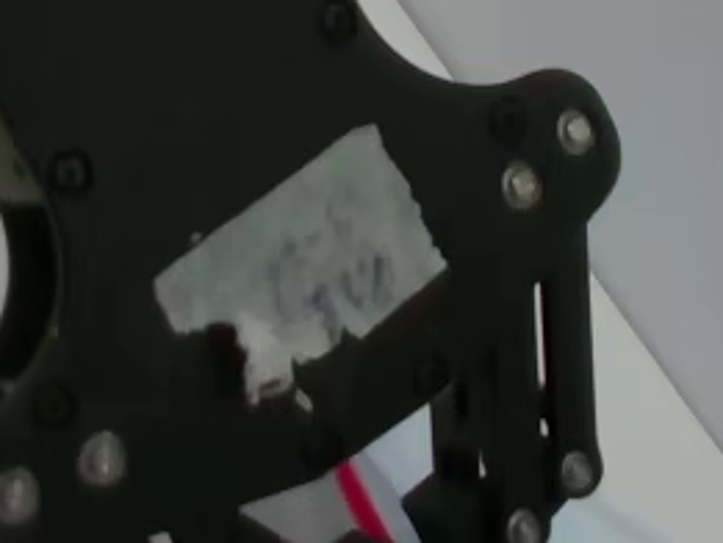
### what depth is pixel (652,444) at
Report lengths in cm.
That's 47.2 cm.

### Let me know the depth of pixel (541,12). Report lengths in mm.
About 513 mm.

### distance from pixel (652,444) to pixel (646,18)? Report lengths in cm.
12.3 cm or so.

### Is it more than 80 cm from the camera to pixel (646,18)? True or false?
False

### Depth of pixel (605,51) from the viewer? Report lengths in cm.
I'd estimate 49.8 cm.

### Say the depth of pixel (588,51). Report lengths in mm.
Approximately 503 mm.

